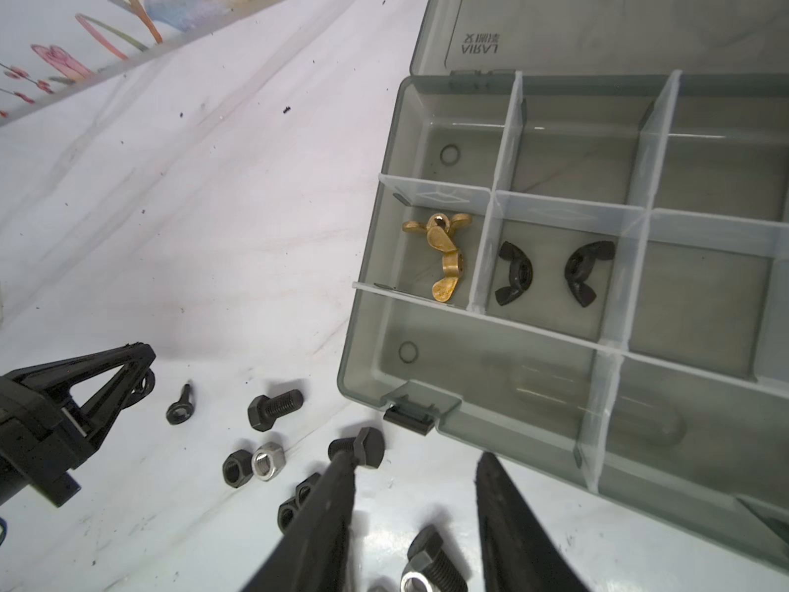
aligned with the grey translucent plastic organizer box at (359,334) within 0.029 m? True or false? false
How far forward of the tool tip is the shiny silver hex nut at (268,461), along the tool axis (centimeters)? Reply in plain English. The remaining forward travel before the fingers are even with the shiny silver hex nut at (268,461) is 12.7 cm.
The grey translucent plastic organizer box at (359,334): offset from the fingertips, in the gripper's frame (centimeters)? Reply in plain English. In the end effector's own frame, reaching the grey translucent plastic organizer box at (359,334) takes a move of 3.8 cm to the left, 3.8 cm down and 12.3 cm forward.
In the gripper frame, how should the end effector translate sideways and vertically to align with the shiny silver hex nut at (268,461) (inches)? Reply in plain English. To line the gripper up with the shiny silver hex nut at (268,461) in its own frame, it should move 4.9 in to the left and 6.3 in down.
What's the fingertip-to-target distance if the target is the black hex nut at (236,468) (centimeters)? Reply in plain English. The Euclidean distance from the gripper fingertips to the black hex nut at (236,468) is 26.4 cm.
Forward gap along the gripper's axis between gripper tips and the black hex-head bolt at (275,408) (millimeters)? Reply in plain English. Along the tool axis, the black hex-head bolt at (275,408) sits beyond the tool tip by 135 mm.
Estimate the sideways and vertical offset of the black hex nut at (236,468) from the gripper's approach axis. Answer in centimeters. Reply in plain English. In the tool frame, pointing the fingers straight at the black hex nut at (236,468) calls for a shift of 15.4 cm to the left and 17.1 cm down.
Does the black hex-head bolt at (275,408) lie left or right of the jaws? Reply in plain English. With the gripper as reference, the black hex-head bolt at (275,408) sits to the left.
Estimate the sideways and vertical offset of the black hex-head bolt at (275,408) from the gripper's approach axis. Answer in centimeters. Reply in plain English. The in-plane displacement from the gripper axis to the black hex-head bolt at (275,408) amounts to 11.3 cm to the left and 11.4 cm down.
